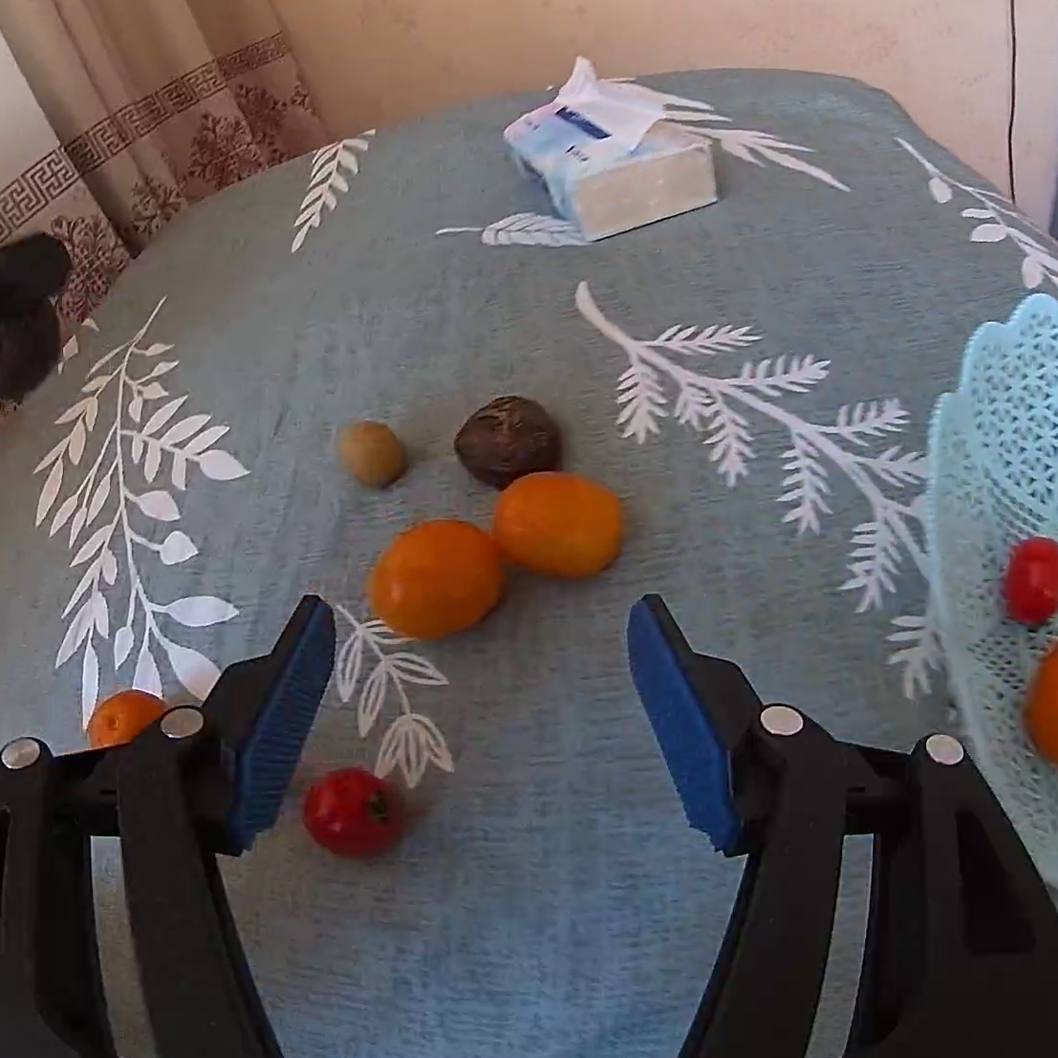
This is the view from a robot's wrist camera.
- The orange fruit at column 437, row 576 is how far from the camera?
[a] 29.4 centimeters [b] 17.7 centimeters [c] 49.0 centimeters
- b
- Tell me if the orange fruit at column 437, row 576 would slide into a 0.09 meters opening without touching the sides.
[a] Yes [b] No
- a
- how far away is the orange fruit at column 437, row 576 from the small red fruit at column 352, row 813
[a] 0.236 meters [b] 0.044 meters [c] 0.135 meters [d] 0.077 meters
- d
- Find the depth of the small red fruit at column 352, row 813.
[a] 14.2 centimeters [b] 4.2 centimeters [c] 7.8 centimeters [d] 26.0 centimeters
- a
